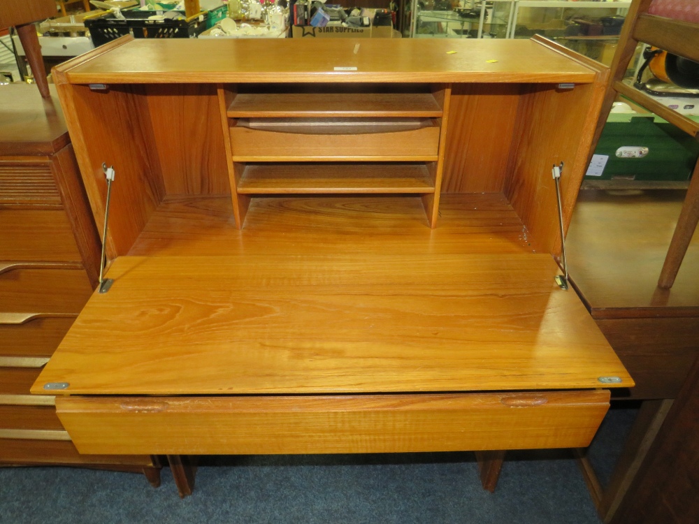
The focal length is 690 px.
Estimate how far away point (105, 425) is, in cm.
112.5
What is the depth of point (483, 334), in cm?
116.7
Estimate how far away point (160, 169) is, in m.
1.555
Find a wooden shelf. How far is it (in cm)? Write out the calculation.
Pixel: (334, 105)
Edges: (229, 105), (439, 105)
Apparent size = 439 - 229 = 210 px
Physical size: about 41.1 cm
Distance = focal length * physical size / apparent size = 690 * 41.1 / 210 = 135.0 cm
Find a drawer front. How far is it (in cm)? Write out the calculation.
Pixel: (333, 424)
Edges: (64, 424), (601, 420)
Apparent size = sqrt((601 - 64)^2 + (424 - 420)^2) = 537 px
Physical size: about 88.4 cm
Distance = focal length * physical size / apparent size = 690 * 88.4 / 537 = 113.6 cm
